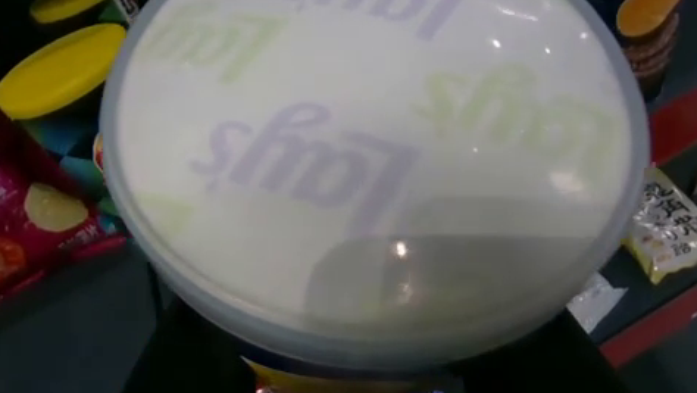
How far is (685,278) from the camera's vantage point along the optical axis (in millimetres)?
706

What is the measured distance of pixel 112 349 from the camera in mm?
355

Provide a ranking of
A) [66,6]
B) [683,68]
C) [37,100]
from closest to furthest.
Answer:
1. [37,100]
2. [66,6]
3. [683,68]

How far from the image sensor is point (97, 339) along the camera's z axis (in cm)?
36.6

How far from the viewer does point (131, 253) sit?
423 mm

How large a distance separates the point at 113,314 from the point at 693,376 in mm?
1097

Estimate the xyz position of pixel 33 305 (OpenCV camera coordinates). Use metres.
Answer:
(-0.290, 0.100, 0.417)

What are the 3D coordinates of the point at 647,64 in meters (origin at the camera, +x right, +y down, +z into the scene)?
(0.215, -0.095, 0.361)

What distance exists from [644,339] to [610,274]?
0.10m

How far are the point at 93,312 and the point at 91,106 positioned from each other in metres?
0.24

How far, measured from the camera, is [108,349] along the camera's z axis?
1.167 feet

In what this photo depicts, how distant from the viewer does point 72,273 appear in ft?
1.41

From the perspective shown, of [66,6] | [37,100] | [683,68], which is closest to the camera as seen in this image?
[37,100]

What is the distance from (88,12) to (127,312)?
230 millimetres

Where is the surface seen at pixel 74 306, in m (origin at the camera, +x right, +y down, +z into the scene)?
(-0.240, 0.097, 0.400)

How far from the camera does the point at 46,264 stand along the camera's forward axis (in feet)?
1.39

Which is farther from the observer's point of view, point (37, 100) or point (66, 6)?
point (66, 6)

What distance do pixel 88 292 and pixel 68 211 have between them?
77 mm

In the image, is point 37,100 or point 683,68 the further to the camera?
point 683,68

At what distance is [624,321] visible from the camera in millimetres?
688

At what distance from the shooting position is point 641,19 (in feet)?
1.12

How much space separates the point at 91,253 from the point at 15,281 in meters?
0.07
